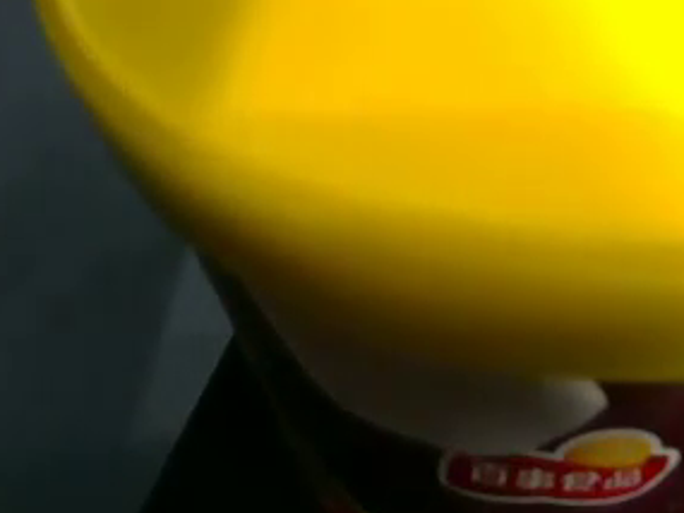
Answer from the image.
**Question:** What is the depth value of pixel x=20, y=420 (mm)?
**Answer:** 260 mm

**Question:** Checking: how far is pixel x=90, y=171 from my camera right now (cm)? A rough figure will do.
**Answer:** 32 cm

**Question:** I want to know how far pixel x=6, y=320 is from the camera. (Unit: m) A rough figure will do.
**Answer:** 0.28 m

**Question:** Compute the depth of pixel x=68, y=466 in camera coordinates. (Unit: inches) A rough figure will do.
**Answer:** 10 in

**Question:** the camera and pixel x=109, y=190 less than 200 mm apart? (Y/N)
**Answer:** N

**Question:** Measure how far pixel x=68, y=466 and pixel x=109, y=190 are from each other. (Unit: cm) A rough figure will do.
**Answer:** 11 cm

